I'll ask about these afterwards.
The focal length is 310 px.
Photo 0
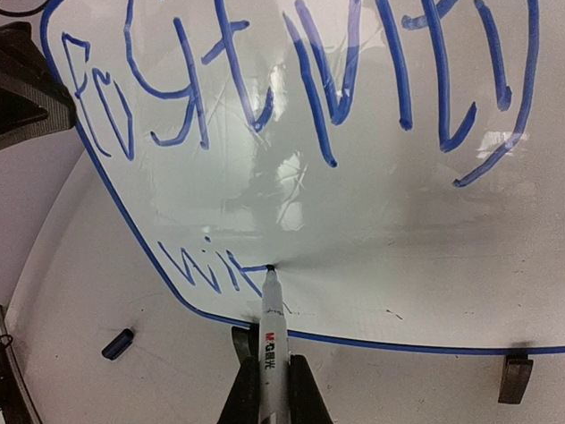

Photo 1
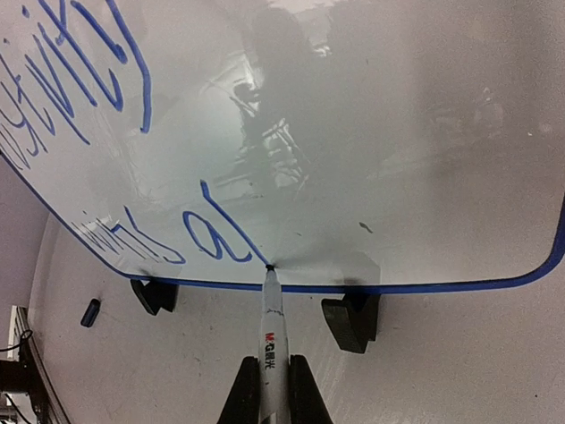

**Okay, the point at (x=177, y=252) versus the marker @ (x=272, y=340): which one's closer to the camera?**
the marker @ (x=272, y=340)

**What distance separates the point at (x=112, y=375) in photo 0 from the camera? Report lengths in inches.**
9.5 inches

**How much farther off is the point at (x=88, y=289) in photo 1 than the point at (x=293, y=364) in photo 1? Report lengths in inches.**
9.3 inches

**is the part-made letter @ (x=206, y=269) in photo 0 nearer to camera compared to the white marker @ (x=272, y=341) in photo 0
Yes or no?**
no

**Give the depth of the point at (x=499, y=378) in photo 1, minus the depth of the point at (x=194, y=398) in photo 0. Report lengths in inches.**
-3.9 inches

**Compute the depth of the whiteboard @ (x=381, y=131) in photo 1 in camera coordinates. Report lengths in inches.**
3.1 inches

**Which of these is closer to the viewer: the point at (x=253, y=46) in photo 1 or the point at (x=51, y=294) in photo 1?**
the point at (x=253, y=46) in photo 1

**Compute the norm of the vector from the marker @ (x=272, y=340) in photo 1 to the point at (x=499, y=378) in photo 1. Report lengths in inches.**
4.2 inches

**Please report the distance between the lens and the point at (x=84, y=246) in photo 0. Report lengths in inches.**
13.7 inches

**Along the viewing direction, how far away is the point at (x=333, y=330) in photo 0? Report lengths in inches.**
6.3 inches

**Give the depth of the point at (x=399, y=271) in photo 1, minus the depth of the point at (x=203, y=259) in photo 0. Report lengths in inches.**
-1.9 inches

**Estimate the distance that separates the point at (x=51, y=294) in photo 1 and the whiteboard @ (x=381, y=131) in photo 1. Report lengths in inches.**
21.8 inches

